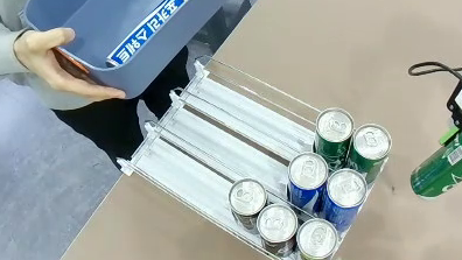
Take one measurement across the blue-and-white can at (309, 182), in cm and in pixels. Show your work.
Actual size ≈ 4.6 cm
Edges: (288, 177), (323, 186)
Size in pixels = √((323 - 288)² + (186 - 177)²) = 36 px
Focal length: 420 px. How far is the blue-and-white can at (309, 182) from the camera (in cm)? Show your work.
Depth = focal length · actual size / size in pixels = 420 · 4.6 / 36 = 53.7 cm
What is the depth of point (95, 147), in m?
1.813
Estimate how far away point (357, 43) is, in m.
0.761
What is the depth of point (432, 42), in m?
0.736
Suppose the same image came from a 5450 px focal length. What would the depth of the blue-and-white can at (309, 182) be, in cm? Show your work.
Depth = focal length · actual size / size in pixels = 5450 · 4.6 / 36 = 696.4 cm
